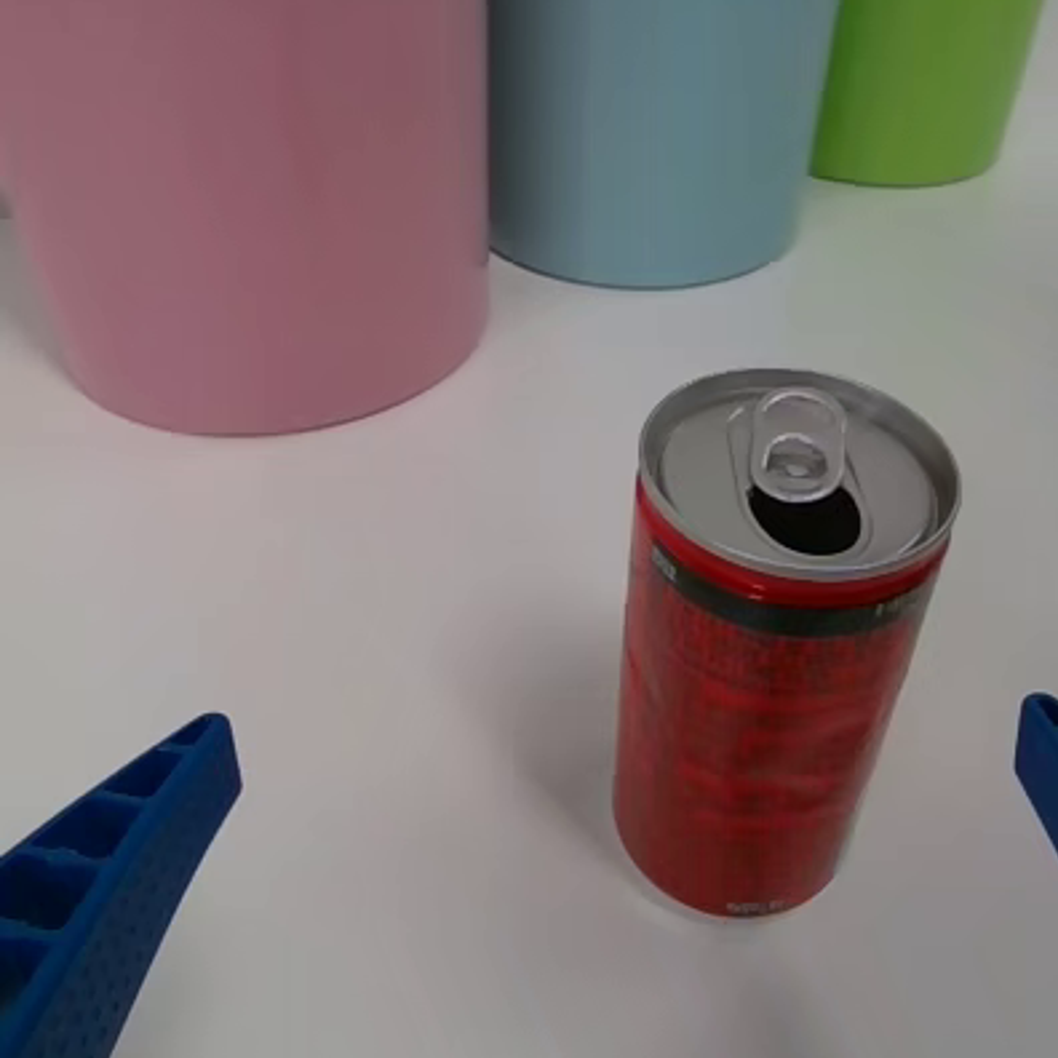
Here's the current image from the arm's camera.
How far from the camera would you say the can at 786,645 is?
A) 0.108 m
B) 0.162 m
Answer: B
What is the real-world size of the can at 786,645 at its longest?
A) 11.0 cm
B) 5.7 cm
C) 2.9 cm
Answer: A
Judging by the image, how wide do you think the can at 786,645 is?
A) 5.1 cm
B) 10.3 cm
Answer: A
